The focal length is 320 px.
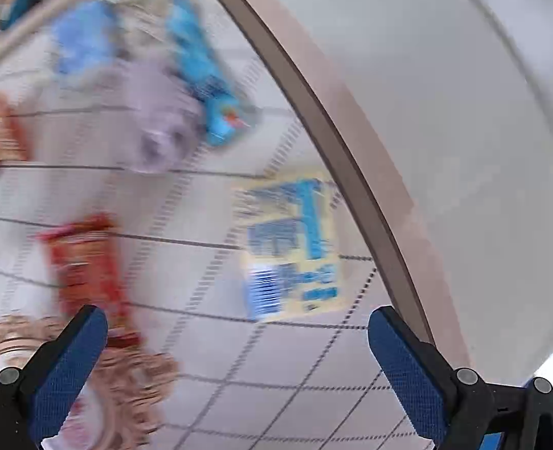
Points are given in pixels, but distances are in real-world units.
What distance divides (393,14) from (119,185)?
33.9 cm

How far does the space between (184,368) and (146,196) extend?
15.8cm

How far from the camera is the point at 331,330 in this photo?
0.847 ft

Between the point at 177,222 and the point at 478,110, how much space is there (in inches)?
13.01

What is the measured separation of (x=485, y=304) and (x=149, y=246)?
1.087 ft

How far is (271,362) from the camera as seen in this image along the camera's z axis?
0.255 metres

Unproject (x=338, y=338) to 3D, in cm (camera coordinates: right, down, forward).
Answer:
(5.5, 9.8, 25.8)

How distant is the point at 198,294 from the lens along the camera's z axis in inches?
10.03

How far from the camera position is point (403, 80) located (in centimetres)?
27.0

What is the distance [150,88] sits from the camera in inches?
9.05

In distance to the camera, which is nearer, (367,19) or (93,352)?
(93,352)

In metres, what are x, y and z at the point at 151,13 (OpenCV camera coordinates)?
(-0.127, -0.228, 0.261)

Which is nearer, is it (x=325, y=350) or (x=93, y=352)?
(x=93, y=352)

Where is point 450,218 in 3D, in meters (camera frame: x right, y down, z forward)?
(0.166, -0.005, 0.267)

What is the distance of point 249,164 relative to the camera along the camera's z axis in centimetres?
26.0

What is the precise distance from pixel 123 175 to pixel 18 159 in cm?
12.3

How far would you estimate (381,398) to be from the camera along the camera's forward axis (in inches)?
9.88

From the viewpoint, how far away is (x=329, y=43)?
267mm

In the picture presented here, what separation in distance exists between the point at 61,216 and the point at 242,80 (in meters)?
0.217

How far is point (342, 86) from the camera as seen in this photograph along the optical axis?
266 millimetres

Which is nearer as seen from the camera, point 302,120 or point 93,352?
point 93,352
